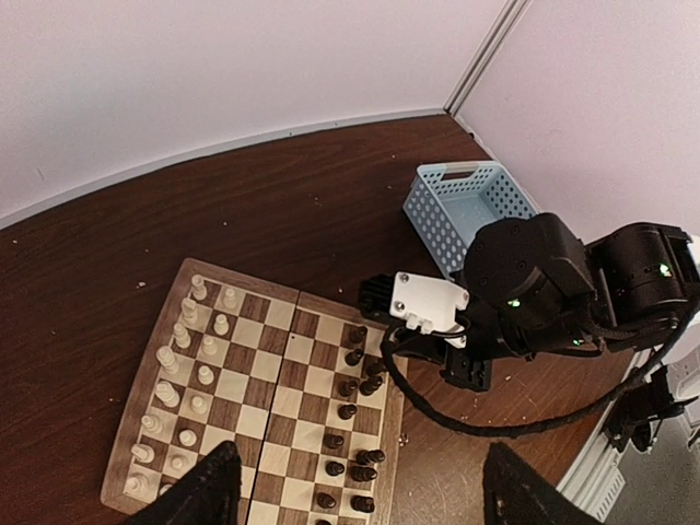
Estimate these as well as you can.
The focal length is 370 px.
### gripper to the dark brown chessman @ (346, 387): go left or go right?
In the photo, the dark brown chessman @ (346, 387) is found to the left of the gripper.

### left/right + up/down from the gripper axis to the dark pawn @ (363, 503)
To center the dark pawn @ (363, 503) on the tool axis, the gripper moves 0.1cm to the right and 24.1cm down.

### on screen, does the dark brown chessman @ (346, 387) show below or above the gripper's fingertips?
In the photo, the dark brown chessman @ (346, 387) is above the gripper's fingertips.

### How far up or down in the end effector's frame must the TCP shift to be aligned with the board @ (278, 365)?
The TCP, moving up or down in gripper coordinates to center on the board @ (278, 365), needs to go 15.6cm down.

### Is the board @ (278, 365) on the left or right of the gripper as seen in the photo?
To reach the board, the hand has to go left.

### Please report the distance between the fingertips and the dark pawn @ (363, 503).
The distance separating the dark pawn @ (363, 503) from the fingertips is 27.2cm.

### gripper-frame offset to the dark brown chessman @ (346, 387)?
The hand-frame displacement from the fingertips to the dark brown chessman @ (346, 387) is 1.8cm to the left, 17.7cm down and 22.9cm forward.

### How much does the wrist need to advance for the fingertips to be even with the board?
The forward offset of the board from the gripper's fingertips along the gripper's axis is 23.7cm.

